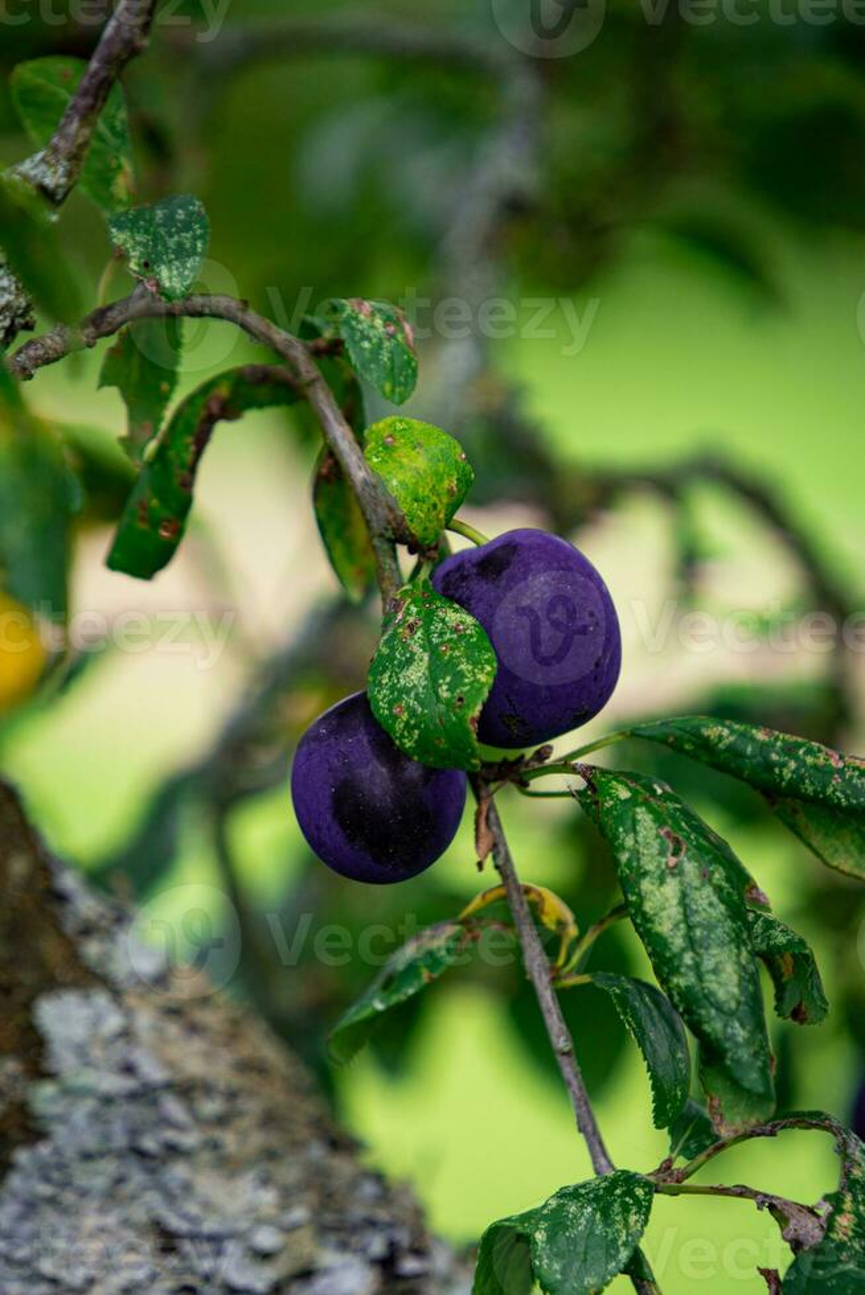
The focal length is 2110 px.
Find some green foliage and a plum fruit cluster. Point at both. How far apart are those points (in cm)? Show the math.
Green foliage: at (688, 917), depth: about 33.9 cm
Plum fruit cluster: at (519, 708), depth: about 36.8 cm
Offset across the image: about 4.2 cm
Depth offset = 36.8 - 33.9 = 2.9 cm
Total distance = sqrt(offset across the image^2 + depth offset^2) = sqrt(4.2^2 + 2.9^2) = 5.1 cm
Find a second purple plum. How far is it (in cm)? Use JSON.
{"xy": [538, 634], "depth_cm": 36.9}
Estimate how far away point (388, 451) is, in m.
0.356
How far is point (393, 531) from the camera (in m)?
0.363
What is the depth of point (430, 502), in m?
0.356
